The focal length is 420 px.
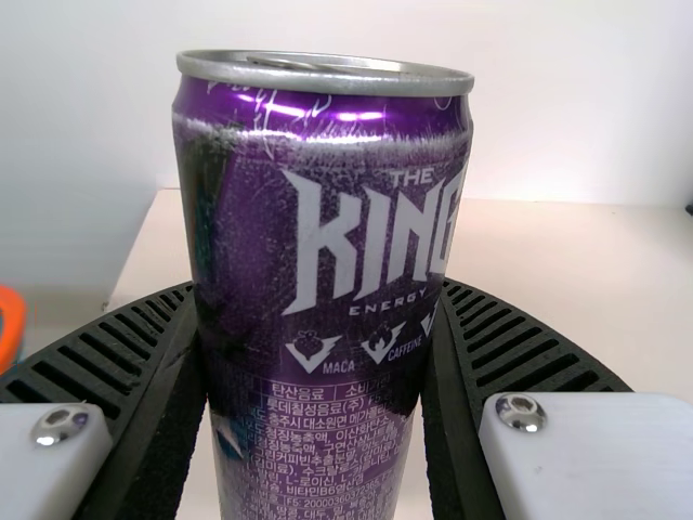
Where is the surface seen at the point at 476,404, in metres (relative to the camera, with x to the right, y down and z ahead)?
(0.024, 0.028, 0.077)

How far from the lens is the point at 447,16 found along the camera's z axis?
275mm

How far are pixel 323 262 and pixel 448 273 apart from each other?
0.851ft

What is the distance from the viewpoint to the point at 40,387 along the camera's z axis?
0.077 m

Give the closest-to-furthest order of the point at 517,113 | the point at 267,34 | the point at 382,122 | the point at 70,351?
the point at 382,122
the point at 70,351
the point at 267,34
the point at 517,113

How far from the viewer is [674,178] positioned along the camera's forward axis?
0.375 metres

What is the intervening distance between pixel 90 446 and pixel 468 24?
1.006 ft

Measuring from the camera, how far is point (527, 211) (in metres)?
0.376

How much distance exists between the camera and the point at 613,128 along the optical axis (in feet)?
1.108

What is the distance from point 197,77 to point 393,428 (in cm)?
8.3

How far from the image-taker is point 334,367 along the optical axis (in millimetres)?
81

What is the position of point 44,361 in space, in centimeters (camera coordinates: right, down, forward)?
(-6.0, 2.1, 8.3)

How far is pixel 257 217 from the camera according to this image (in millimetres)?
68

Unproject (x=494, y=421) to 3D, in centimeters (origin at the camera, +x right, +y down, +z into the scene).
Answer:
(2.3, 2.6, 6.5)

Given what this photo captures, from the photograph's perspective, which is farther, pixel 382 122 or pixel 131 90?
pixel 131 90

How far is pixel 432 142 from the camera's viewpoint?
67 millimetres

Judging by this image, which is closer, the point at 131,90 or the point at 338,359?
the point at 338,359

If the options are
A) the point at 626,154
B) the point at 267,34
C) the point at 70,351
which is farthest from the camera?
the point at 626,154

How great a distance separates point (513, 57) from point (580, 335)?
199 millimetres

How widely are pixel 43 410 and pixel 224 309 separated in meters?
0.032

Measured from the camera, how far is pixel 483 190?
37.7 centimetres

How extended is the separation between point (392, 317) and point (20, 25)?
32.9 cm
